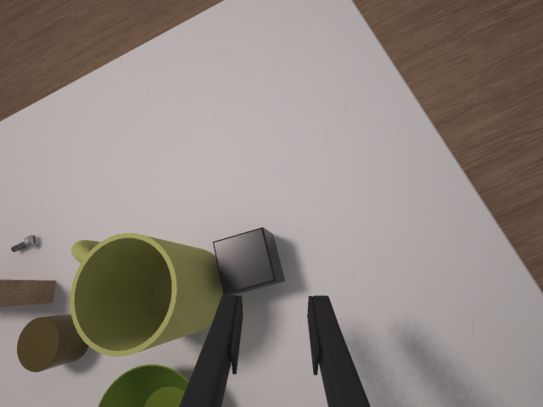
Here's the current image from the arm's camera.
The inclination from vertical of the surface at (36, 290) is 0 degrees.
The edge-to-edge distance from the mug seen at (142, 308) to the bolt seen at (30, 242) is 4 in.
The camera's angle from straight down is 18 degrees.
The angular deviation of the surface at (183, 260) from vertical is 0 degrees.
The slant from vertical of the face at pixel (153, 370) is 38 degrees.
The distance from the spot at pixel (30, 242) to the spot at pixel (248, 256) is 9 in.
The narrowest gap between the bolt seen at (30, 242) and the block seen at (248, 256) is 8 in.
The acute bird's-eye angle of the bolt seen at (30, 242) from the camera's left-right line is 21 degrees.
